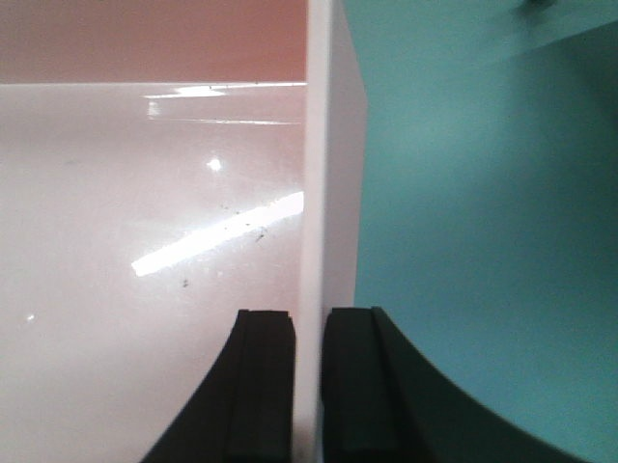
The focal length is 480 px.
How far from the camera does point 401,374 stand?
0.083m

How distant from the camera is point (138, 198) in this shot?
0.195 metres

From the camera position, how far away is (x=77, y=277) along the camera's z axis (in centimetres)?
19.7

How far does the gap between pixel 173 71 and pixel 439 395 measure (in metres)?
0.156

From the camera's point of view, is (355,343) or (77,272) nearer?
(355,343)

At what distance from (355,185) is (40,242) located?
0.135m

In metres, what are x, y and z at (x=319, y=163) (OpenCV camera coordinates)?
(0.003, -0.013, 0.114)

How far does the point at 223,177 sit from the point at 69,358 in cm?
9.8

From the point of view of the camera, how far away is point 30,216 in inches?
7.94

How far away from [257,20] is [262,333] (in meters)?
0.120

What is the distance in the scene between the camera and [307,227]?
11.8cm

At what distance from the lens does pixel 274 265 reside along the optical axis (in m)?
0.187

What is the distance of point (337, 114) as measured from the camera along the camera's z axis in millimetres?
133

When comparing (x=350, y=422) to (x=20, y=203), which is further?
(x=20, y=203)

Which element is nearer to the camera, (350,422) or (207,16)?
(350,422)

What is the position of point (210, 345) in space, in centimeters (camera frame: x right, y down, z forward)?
(-3.8, 5.1, 18.9)

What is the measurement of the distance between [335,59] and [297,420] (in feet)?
0.295

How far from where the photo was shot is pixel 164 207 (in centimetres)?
19.3

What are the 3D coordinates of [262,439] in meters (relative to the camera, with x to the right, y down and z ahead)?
(-0.007, 0.033, 0.070)

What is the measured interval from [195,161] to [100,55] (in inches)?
2.08

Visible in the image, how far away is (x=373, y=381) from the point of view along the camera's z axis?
8.6cm
